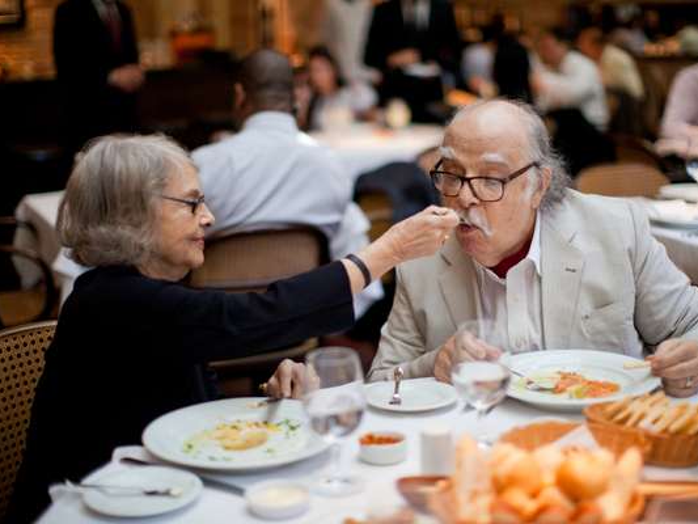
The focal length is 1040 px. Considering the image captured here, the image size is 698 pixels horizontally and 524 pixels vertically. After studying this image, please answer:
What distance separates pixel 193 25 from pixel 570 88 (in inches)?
186

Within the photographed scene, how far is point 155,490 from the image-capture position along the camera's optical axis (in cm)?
165

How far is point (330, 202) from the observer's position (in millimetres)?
4217

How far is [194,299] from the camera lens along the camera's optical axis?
2.03 meters

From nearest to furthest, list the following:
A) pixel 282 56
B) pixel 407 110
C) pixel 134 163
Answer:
pixel 134 163
pixel 282 56
pixel 407 110

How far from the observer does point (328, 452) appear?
181cm

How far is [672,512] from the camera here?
1390 mm

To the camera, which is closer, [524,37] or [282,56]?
[282,56]

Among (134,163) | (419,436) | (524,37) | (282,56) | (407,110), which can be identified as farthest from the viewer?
(524,37)

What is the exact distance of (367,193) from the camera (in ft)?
18.2

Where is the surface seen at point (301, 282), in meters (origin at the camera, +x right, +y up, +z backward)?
(-0.09, -0.04, -2.04)

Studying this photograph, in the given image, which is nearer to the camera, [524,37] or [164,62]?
[164,62]

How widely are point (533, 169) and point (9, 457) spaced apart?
4.48 feet

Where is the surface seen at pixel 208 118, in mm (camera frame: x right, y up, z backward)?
(-1202, 1231, -8967)

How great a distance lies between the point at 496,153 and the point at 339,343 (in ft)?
10.2

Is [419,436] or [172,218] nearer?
[419,436]

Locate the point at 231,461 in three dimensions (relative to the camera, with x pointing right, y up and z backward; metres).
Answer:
(-0.20, -0.33, -1.73)

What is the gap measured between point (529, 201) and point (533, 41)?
12.0m

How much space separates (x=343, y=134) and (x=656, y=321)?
4.12 meters

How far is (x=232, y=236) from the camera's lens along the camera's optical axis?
3.62 meters

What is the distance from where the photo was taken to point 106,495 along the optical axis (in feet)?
5.37

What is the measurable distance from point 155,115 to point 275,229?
6689 mm

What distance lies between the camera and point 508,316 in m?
2.52
